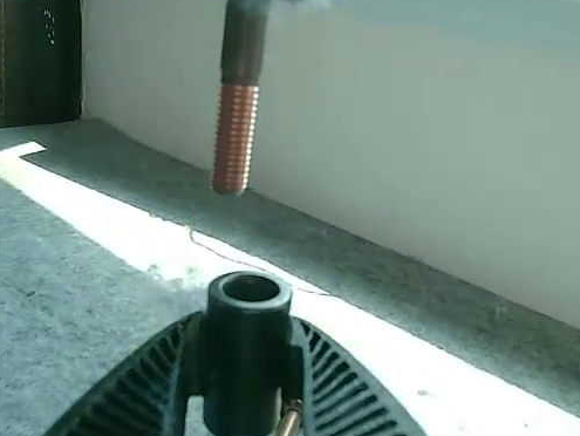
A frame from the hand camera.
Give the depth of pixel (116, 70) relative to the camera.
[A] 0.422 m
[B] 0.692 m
[B] 0.692 m
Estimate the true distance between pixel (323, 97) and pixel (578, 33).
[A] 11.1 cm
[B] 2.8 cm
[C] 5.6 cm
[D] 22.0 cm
[D] 22.0 cm
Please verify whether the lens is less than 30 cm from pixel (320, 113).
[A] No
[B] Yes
[A] No
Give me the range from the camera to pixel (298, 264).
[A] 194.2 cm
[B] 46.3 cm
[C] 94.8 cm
[B] 46.3 cm
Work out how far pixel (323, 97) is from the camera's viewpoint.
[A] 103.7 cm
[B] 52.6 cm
[B] 52.6 cm
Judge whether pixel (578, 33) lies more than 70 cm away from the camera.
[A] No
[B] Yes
[A] No
